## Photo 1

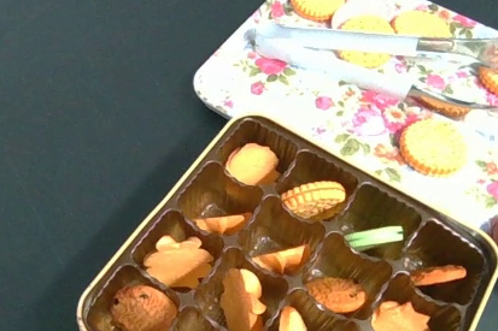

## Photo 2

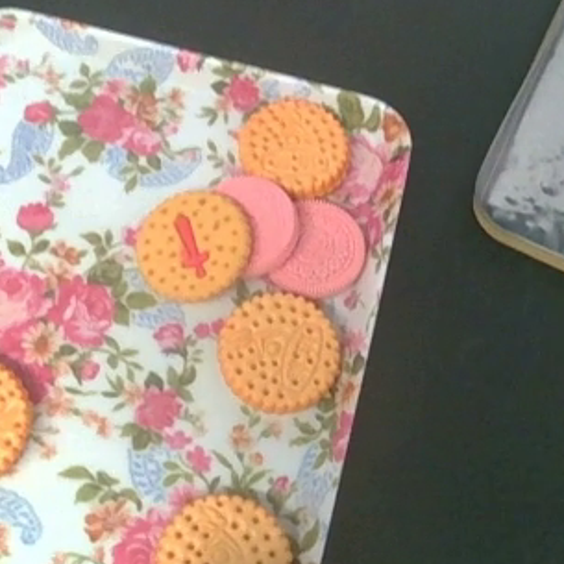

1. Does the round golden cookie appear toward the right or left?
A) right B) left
B)
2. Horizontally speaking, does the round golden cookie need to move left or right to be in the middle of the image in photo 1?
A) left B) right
A)
